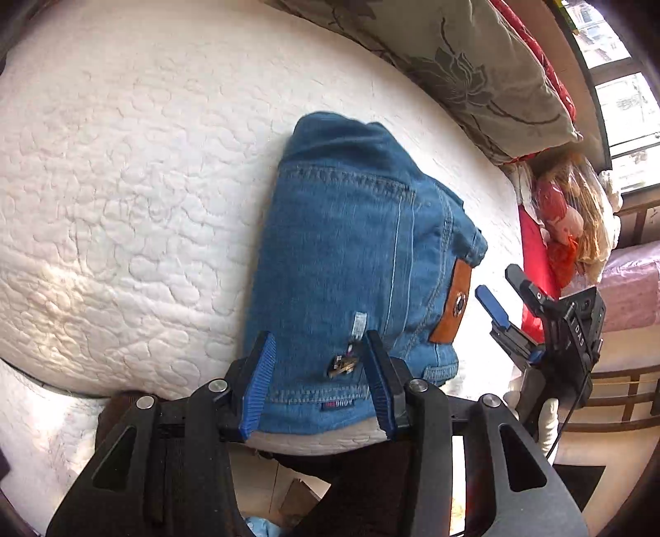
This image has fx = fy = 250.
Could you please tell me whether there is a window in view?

Yes, part of a window can be seen at the upper right.

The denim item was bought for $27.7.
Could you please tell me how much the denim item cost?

It cost $27.7.

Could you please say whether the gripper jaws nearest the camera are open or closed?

The nearest gripper jaws are open.

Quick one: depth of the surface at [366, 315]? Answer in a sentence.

I'd estimate 167 mm.

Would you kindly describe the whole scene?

A blue denim item lies on a white quilted surface, with black gripper jaws with blue pads in front of it. A grey pillow with a dark floral pattern rests near the top. On the right are a second black gripper, some red fabric, a filled plastic bag and part of a window.

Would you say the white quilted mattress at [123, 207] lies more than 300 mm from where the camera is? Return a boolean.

False

